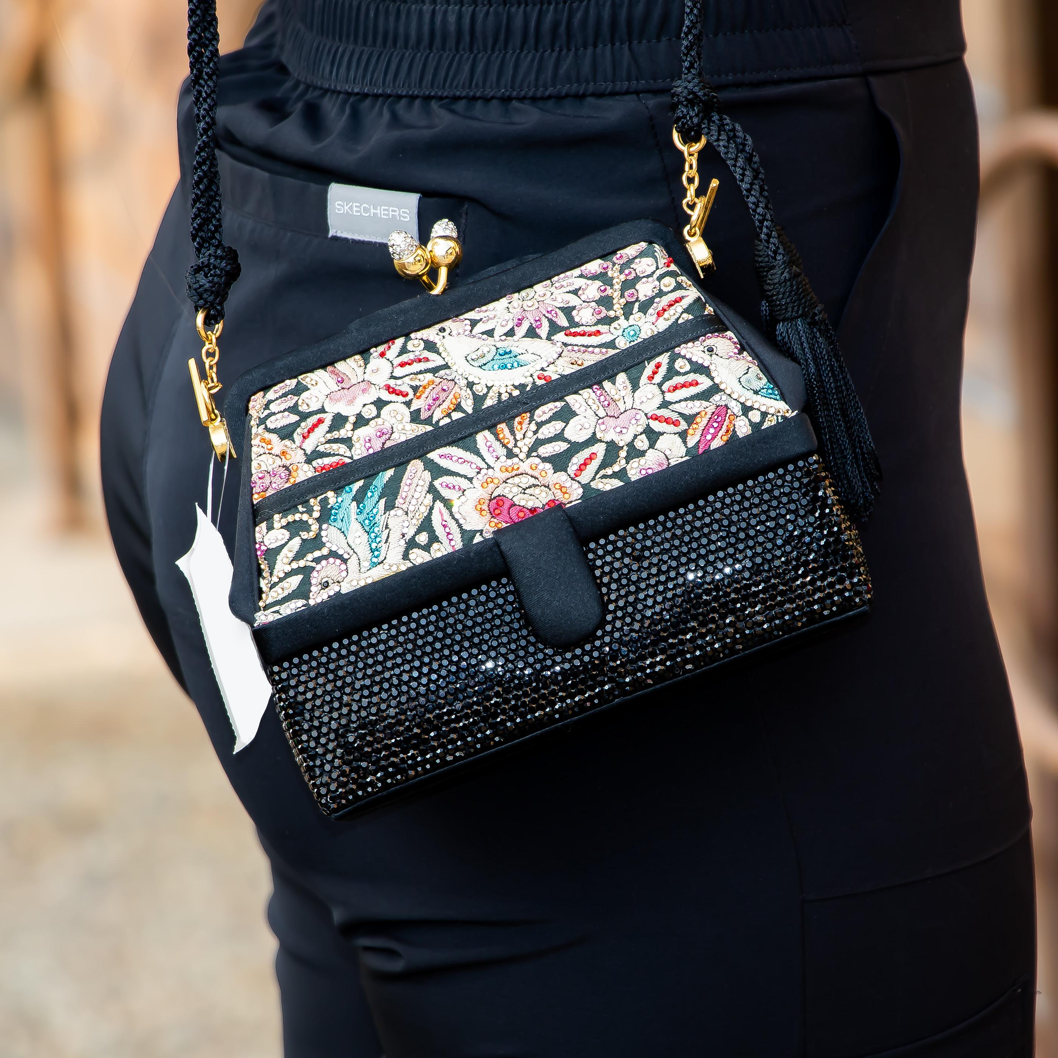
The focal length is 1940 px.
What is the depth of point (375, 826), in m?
0.621
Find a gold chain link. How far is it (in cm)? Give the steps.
Pixel: (695, 203)
Opposite edges: (675, 129), (703, 275)
Apparent size = sqrt((703 - 675)^2 + (275 - 129)^2) = 149 px
Actual size ≈ 4.6 cm
Depth = focal length * actual size / apparent size = 1940 * 4.6 / 149 = 59.9 cm
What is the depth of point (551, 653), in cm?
56.4
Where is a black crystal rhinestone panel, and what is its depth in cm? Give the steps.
Pixel: (533, 684)
Opposite edges: (292, 744), (851, 528)
Apparent size = sqrt((851 - 292)^2 + (744 - 528)^2) = 599 px
Actual size ≈ 17.5 cm
Depth = focal length * actual size / apparent size = 1940 * 17.5 / 599 = 56.7 cm
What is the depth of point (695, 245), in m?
0.597
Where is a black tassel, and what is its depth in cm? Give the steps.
Pixel: (820, 375)
Opposite edges: (775, 226), (871, 510)
Apparent size = sqrt((871 - 775)^2 + (510 - 226)^2) = 300 px
Actual size ≈ 9.2 cm
Depth = focal length * actual size / apparent size = 1940 * 9.2 / 300 = 59.5 cm
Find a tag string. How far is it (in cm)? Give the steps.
Pixel: (211, 491)
Opposite edges: (217, 530), (226, 453)
Apparent size = sqrt((226 - 217)^2 + (530 - 453)^2) = 78 px
Actual size ≈ 2.6 cm
Depth = focal length * actual size / apparent size = 1940 * 2.6 / 78 = 64.7 cm
